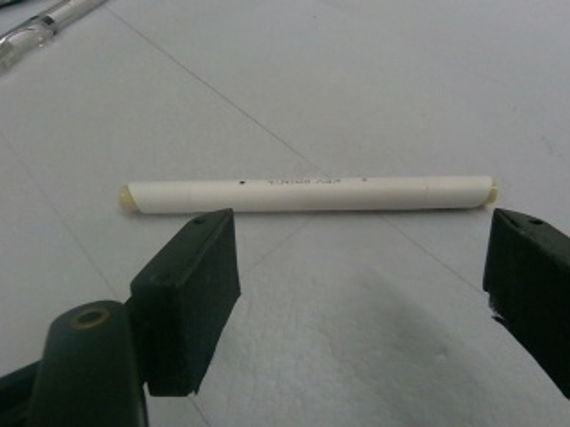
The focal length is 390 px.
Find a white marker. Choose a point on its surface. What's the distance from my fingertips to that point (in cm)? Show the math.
Where the fingertips would meet: pixel (357, 242), depth ≈ 11.2 cm
White marker: pixel (307, 193), depth ≈ 15.1 cm
Ahead = object depth - fingertip depth = 15.1 - 11.2 = 3.9 cm
Right of the fingertips ≈ -1.6 cm
Down from the fingertips ≈ -1.7 cm
Distance = sqrt(ahead^2 + right^2 + down^2) = sqrt(3.9^2 + (-1.6)^2 + (-1.7)^2) = 4.5 cm
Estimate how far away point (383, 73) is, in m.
0.210
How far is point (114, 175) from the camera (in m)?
0.172
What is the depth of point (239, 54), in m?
0.222
